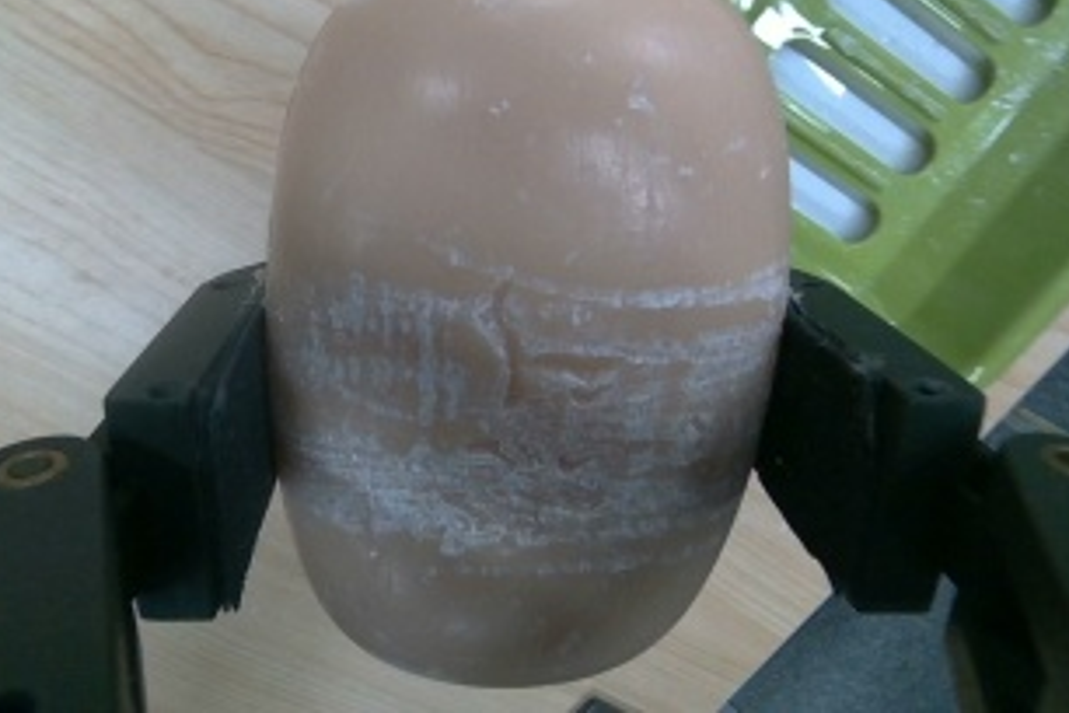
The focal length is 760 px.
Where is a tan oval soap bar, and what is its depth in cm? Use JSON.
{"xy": [525, 249], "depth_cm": 6.9}
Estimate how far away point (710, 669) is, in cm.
22.3
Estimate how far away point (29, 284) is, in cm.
16.9
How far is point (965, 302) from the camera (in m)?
0.157
